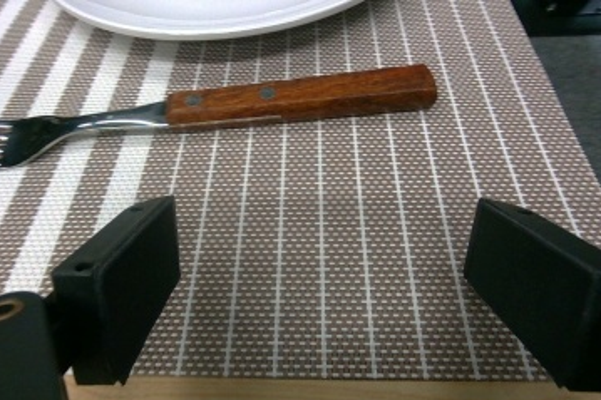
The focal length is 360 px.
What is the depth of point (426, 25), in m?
0.160
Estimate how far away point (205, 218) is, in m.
0.118
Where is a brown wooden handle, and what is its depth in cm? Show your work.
Position in the image: (397, 87)
Edge pixels: (165, 111), (434, 85)
Size in the image = √((434 − 165)² + (111 − 85)²) = 270 px
True size ≈ 9.6 cm
Distance = focal length × true size ÷ size in the image = 360 × 9.6 ÷ 270 = 12.8 cm
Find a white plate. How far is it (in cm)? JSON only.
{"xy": [171, 20], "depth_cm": 15.0}
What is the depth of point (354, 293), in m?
0.102
